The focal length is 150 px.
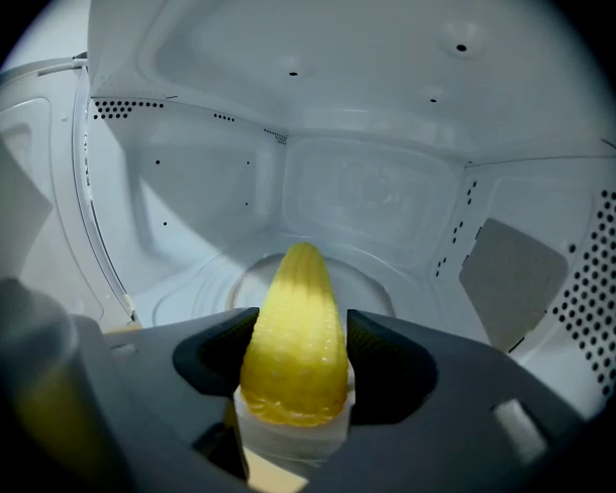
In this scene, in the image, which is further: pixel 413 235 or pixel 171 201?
pixel 413 235

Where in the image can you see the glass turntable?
(208,288)

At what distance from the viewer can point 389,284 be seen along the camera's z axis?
0.613 feet

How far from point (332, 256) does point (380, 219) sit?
9.2 centimetres

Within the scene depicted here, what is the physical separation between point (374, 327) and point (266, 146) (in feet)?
0.855

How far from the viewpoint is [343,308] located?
0.503 feet

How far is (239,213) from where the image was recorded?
0.229m

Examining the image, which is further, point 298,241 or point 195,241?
point 298,241

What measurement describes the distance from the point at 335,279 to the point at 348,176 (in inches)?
6.04

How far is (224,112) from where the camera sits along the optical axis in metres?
0.122

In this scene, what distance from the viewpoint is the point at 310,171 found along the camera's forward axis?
0.239 meters

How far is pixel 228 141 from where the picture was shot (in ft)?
0.505

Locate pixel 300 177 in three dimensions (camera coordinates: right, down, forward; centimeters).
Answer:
(-1.3, -12.1, 25.1)

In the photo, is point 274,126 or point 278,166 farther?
point 278,166

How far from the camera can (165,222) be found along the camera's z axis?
0.129m

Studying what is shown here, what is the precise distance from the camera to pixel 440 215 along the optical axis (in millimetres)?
171

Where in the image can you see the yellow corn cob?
(295, 328)

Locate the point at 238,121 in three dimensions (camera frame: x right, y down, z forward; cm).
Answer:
(-8.4, -15.3, 14.3)

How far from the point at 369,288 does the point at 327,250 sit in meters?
0.088

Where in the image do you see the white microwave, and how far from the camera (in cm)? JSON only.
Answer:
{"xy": [365, 197], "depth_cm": 21.7}
